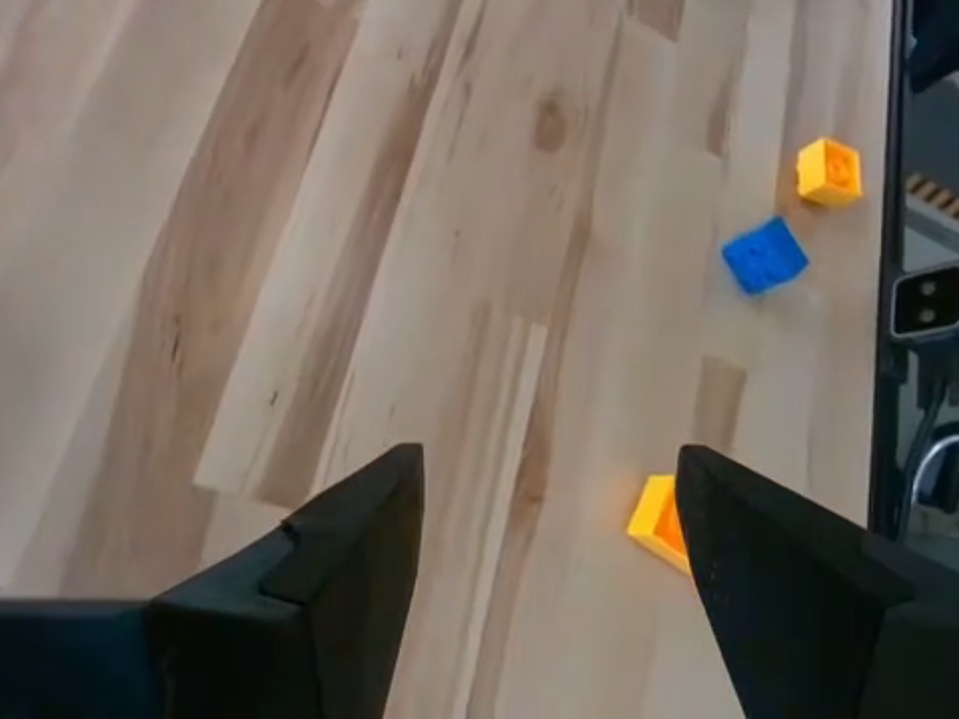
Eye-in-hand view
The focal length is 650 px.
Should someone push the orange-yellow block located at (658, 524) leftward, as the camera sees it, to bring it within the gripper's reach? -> yes
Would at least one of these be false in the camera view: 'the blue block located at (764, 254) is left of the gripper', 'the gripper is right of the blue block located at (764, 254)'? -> yes
